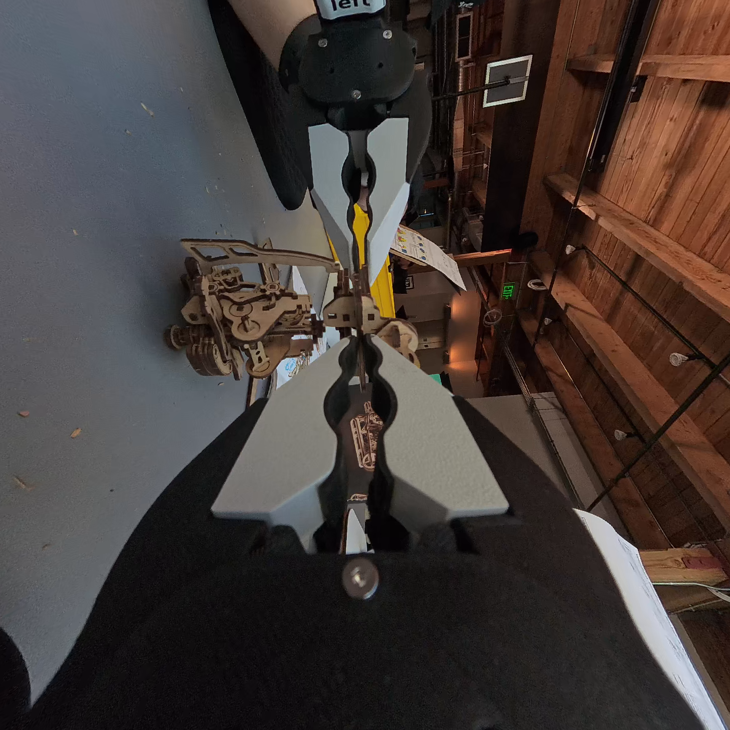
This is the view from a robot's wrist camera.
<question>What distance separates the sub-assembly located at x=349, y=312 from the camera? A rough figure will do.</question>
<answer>About 15 cm.</answer>
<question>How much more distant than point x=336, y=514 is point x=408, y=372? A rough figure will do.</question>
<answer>I'd say 3 cm.</answer>
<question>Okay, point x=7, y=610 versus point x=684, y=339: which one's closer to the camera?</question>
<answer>It looks like point x=7, y=610 is nearer.</answer>
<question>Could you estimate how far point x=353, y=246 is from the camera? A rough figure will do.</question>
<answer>The depth is 19 cm.</answer>
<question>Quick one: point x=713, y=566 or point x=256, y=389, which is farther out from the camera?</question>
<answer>Point x=713, y=566, I'd say.</answer>
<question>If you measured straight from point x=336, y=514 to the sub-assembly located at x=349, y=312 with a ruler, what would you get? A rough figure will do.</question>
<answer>Approximately 10 cm.</answer>
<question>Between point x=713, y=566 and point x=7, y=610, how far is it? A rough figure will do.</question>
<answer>Close to 354 cm.</answer>
